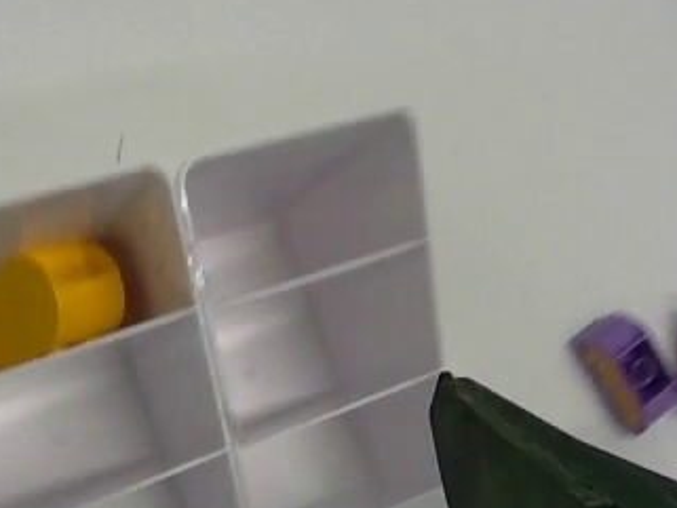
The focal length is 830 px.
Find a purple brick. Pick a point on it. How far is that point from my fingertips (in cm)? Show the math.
Where the fingertips would meet: pixel (191, 394), depth ≈ 14.9 cm
Purple brick: pixel (616, 353), depth ≈ 44.8 cm
Ahead = object depth − fingertip depth = 44.8 − 14.9 = 29.9 cm
Right of the fingertips ≈ 21.8 cm
Down from the fingertips ≈ 1.5 cm
Total distance = √(ahead² + right² + down²) = √(29.9² + 21.8² + 1.5²) = 37.0 cm
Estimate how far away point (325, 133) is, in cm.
30.0
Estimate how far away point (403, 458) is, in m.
0.377
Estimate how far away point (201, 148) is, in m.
0.423
